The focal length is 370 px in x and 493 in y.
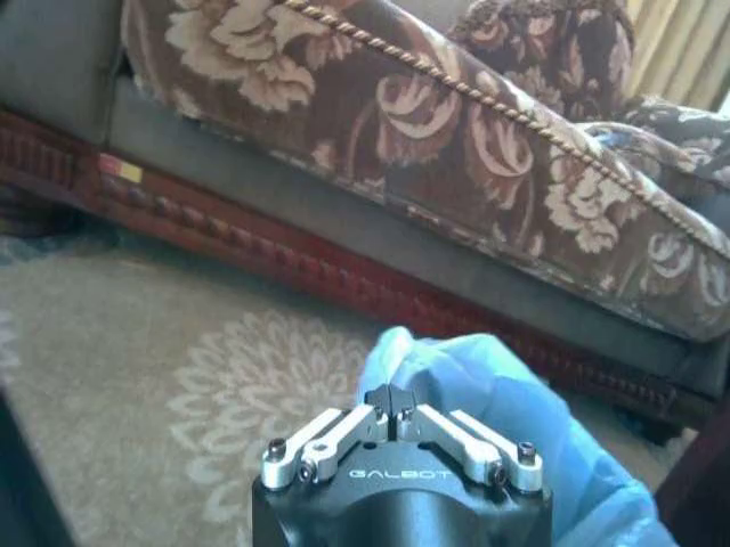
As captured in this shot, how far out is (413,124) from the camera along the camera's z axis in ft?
1.863

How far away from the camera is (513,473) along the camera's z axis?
4.89 inches

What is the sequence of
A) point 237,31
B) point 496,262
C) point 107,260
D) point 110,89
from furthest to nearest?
point 496,262
point 107,260
point 110,89
point 237,31

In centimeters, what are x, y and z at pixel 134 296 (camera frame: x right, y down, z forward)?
(-39.8, 2.4, 62.0)

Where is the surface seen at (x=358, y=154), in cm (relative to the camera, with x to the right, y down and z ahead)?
(-1.8, -13.9, 55.8)

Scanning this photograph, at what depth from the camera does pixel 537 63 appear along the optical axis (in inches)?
48.80

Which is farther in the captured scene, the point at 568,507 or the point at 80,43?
the point at 80,43

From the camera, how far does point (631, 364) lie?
968 millimetres

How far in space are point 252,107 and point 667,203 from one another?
810mm

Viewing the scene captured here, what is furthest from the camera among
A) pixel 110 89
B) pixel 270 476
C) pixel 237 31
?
pixel 110 89

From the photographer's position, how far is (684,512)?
51.9cm

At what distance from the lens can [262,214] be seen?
25.69 inches

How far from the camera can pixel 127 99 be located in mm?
555

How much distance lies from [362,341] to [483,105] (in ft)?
1.421

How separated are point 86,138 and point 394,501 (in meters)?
0.658

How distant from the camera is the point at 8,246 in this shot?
0.582 metres

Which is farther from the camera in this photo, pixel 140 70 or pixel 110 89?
pixel 110 89

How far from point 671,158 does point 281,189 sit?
38.31 inches

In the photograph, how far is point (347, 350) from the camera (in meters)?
0.766

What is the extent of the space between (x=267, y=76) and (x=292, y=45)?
0.047 meters

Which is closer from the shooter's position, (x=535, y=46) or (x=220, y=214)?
(x=220, y=214)

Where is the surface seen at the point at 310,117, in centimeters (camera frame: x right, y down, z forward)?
(-8.5, -17.1, 52.7)

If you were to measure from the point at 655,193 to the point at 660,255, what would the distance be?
0.097 meters
